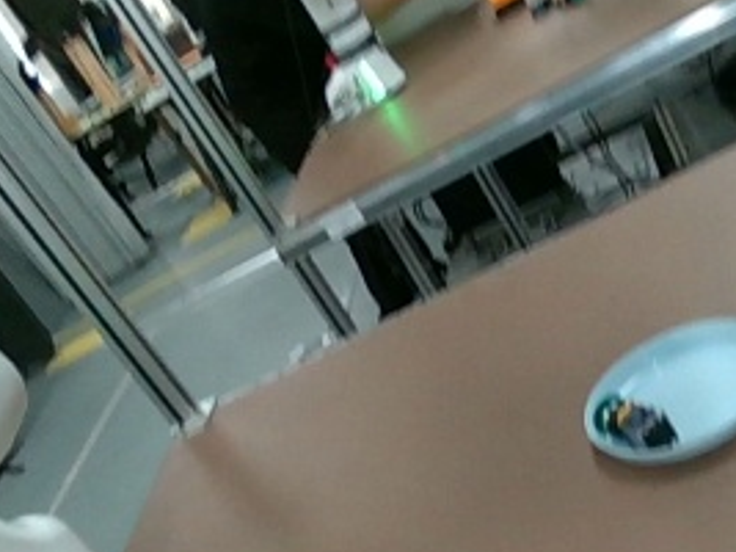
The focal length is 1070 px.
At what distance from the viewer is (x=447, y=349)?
1.30m

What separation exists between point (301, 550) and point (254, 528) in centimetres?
10.7

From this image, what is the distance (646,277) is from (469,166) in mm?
874

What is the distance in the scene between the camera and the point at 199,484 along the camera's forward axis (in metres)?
1.34

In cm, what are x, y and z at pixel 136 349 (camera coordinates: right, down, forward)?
(-33.8, 10.9, 157.8)

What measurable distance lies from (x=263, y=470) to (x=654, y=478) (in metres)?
0.55

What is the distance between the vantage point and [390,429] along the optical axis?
120.1cm

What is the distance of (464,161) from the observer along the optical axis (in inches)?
79.85

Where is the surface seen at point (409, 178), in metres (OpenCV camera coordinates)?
(0.079, -0.178, 2.041)

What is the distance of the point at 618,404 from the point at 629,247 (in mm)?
348

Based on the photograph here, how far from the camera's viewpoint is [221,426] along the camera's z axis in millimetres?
1459

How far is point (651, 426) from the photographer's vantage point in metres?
0.92

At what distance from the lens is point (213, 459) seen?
4.548ft

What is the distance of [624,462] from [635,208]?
0.51m

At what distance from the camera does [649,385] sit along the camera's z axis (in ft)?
3.22

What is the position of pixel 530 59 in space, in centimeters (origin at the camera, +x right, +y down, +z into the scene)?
(33.4, -43.6, 224.0)

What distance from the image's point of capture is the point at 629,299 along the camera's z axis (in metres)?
1.16
